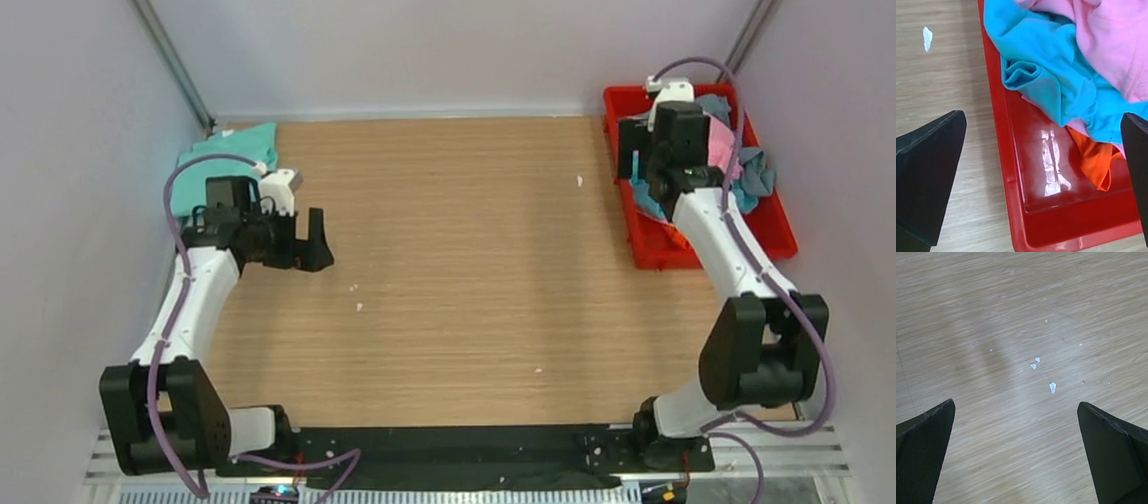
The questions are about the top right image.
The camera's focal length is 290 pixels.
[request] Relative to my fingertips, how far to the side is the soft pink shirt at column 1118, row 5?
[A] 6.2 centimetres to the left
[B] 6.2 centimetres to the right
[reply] [B] 6.2 centimetres to the right
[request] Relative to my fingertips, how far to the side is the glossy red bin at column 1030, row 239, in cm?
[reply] 1.1 centimetres to the left.
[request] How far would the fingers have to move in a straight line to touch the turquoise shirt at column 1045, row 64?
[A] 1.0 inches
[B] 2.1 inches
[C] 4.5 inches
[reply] [C] 4.5 inches
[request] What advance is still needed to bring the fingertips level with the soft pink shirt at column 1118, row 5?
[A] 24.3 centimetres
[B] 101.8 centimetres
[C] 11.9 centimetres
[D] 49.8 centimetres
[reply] [C] 11.9 centimetres
